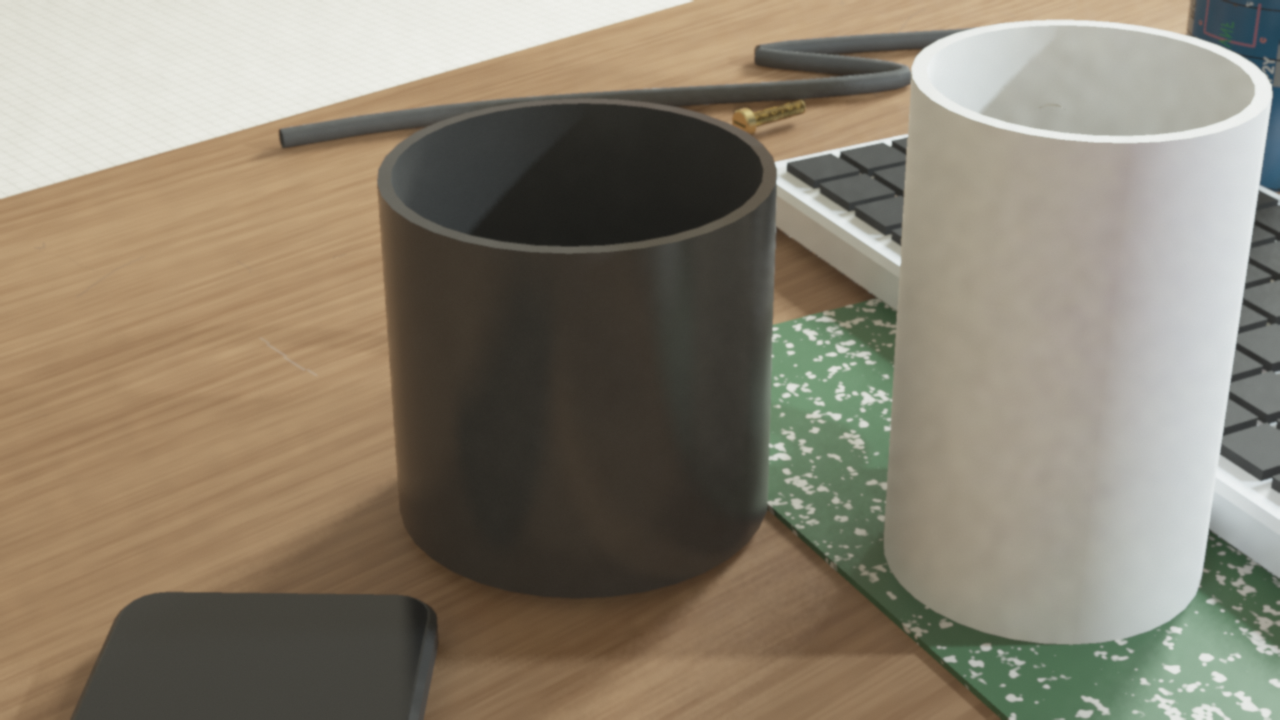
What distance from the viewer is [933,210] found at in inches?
16.08

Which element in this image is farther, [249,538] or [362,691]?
[249,538]

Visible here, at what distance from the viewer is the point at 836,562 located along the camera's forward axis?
46.1 cm

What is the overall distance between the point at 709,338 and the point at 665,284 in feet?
0.062

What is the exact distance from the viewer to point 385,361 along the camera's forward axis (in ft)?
1.808

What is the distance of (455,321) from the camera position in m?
0.426

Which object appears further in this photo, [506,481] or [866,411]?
[866,411]

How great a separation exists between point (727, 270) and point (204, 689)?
13.6 cm

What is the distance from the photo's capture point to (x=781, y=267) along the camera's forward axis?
602 mm

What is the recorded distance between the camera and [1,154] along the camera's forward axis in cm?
253.9

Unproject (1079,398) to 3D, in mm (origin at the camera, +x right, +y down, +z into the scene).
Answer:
(87, 8, 406)

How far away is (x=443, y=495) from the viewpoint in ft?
1.477

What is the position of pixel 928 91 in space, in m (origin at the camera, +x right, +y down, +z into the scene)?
(0.057, -0.053, 0.404)

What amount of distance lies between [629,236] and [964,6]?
36.0 cm

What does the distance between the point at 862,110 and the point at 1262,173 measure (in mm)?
144

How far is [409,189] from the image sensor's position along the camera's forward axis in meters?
0.464

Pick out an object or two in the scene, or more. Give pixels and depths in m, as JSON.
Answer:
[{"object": "bolt", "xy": [766, 116], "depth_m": 0.694}]

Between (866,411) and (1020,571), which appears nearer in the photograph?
(1020,571)
